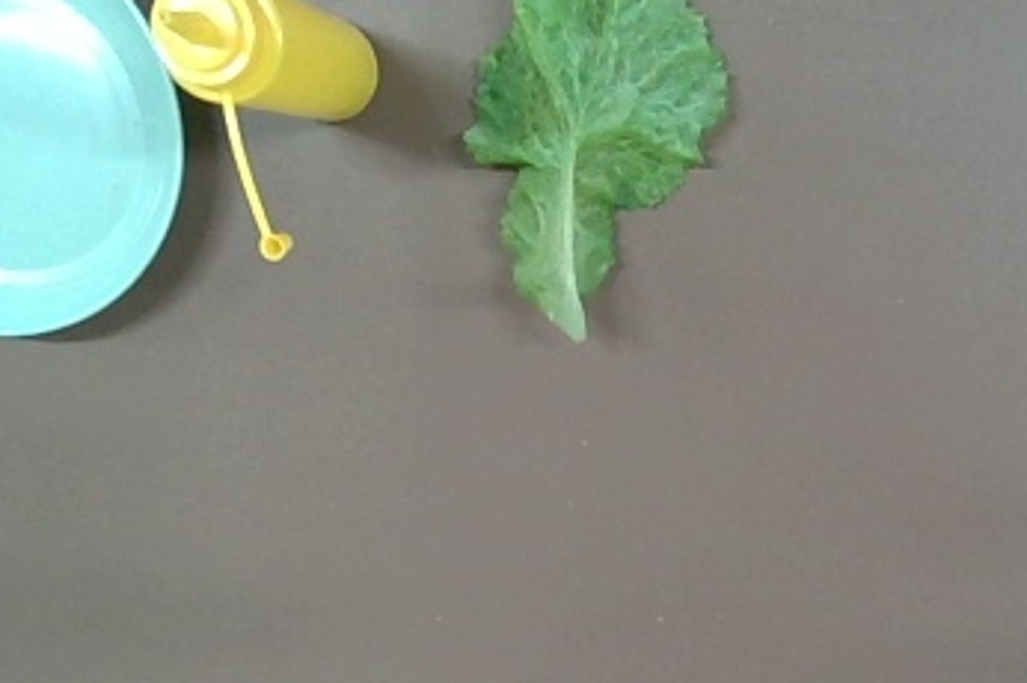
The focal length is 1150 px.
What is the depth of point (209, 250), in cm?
58.1
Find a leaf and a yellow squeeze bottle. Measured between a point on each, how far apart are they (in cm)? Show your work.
Leaf: pixel (604, 84), depth ≈ 53.6 cm
Yellow squeeze bottle: pixel (235, 40), depth ≈ 40.9 cm
Difference in the image plane ≈ 12.8 cm
Depth difference = 53.6 − 40.9 = 12.7 cm
Distance = √(difference in the image plane² + depth difference²) = √(12.8² + 12.7²) = 18.0 cm
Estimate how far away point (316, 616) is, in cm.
63.5
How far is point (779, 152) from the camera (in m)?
0.560
